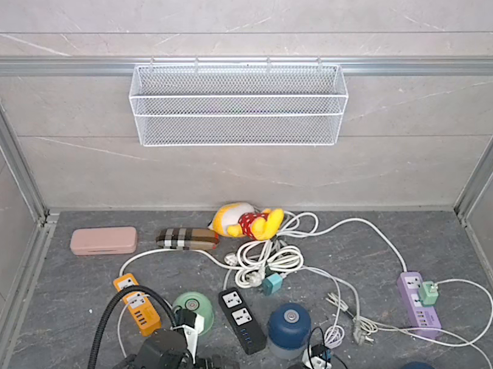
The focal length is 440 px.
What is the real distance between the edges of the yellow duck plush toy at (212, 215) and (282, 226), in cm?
19.1
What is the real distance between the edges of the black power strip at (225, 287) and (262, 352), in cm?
16.8
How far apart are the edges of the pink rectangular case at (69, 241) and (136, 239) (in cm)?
17.2
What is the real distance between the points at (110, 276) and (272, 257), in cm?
40.3
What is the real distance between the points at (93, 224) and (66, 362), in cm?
40.2
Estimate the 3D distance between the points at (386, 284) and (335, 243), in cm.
16.8
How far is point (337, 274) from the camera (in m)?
1.09
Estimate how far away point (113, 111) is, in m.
1.03
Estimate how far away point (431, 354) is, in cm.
96.4
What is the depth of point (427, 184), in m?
1.21
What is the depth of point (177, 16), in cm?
87.3
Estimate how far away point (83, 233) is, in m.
1.16
